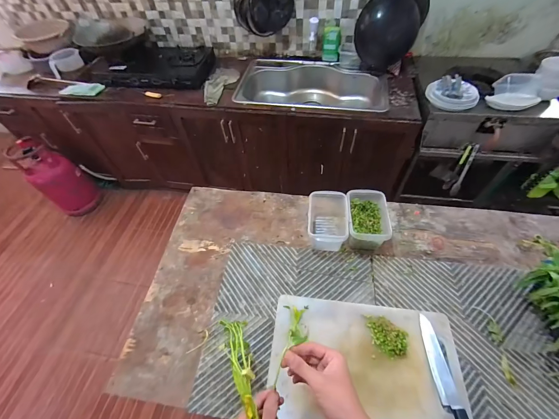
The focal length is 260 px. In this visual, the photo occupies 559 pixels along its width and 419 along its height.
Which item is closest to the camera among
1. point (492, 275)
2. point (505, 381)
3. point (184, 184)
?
point (505, 381)

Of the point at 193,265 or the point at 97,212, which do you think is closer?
the point at 193,265

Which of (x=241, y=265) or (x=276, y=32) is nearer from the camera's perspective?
(x=241, y=265)

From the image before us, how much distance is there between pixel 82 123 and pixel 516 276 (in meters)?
2.268

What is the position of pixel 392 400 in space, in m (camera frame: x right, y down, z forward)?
(0.228, 0.386, 0.517)

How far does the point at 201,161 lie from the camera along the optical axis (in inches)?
74.11

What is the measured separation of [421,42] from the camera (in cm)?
143.4

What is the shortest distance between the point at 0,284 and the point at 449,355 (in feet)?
8.042

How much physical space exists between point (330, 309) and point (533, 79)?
4.401 feet

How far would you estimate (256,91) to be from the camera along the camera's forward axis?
1.664 m

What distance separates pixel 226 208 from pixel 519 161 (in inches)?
56.81

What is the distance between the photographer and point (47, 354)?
142.3cm

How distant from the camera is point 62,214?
2037 mm

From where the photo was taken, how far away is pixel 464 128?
48.50 inches

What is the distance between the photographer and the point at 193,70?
1538 millimetres

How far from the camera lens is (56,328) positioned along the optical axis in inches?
58.89

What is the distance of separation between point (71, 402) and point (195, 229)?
1.285 metres

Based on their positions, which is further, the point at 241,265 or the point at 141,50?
the point at 141,50

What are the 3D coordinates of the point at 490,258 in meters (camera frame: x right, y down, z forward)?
(0.564, 0.131, 0.685)

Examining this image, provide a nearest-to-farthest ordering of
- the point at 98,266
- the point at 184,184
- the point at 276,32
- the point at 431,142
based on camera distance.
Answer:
the point at 431,142
the point at 276,32
the point at 98,266
the point at 184,184

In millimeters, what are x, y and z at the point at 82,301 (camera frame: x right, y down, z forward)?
(-1210, 564, 1572)

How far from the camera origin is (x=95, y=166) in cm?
200.6

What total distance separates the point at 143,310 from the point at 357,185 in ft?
4.123
